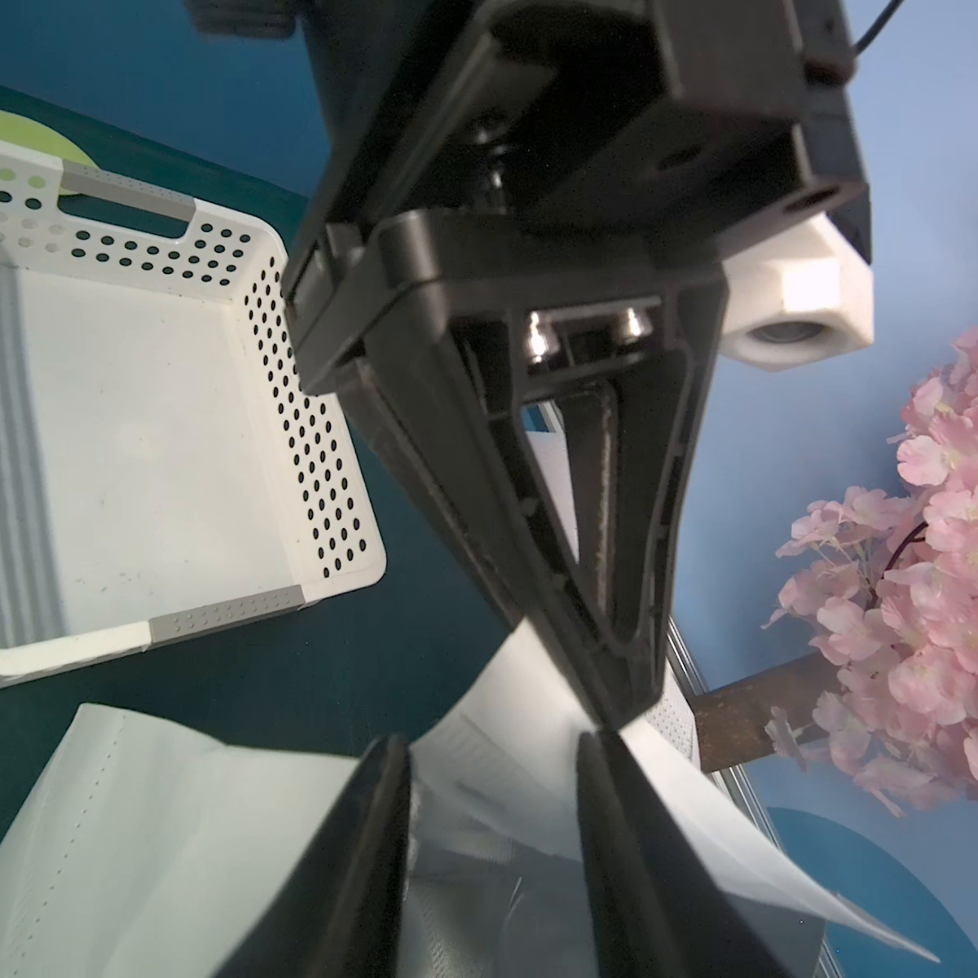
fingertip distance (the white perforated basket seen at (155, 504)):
36 centimeters
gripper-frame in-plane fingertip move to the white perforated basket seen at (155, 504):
23 centimeters left, then 10 centimeters down
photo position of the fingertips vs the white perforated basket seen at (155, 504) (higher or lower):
lower
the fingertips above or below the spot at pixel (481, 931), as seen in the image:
above
